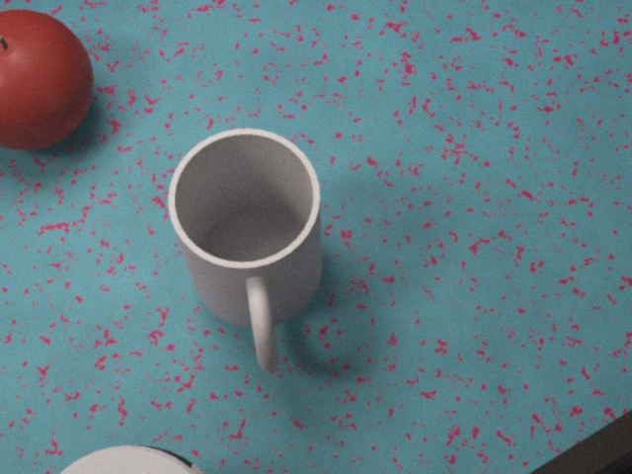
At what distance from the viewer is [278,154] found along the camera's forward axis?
57.8cm

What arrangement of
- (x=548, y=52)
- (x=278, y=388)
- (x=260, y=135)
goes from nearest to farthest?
(x=260, y=135) < (x=278, y=388) < (x=548, y=52)

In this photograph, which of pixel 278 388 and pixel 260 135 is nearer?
pixel 260 135

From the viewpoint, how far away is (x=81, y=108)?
638 mm

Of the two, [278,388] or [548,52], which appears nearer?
[278,388]

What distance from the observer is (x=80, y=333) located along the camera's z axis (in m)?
0.63

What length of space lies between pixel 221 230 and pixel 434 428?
15.6 cm

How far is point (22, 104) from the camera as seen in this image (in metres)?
0.61

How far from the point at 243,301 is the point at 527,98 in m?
0.21

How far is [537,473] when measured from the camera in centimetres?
43.0

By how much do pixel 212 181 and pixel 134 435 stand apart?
0.14m

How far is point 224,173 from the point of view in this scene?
0.60 m

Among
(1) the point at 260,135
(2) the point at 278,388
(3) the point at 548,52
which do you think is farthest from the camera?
(3) the point at 548,52

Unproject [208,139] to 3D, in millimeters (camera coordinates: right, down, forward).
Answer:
(-51, -47, 565)

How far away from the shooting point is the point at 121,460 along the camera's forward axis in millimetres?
505

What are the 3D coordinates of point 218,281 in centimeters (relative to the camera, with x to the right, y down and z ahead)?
(-4.7, 2.2, 56.7)

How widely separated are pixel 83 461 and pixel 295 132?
0.799ft

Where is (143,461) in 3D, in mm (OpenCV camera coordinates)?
(-74, 96, 505)

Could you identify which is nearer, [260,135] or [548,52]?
[260,135]

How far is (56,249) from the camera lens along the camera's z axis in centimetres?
64.8

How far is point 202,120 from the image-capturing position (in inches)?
26.55

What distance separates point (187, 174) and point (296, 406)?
13.7 cm

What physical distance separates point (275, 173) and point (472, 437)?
17.0 centimetres
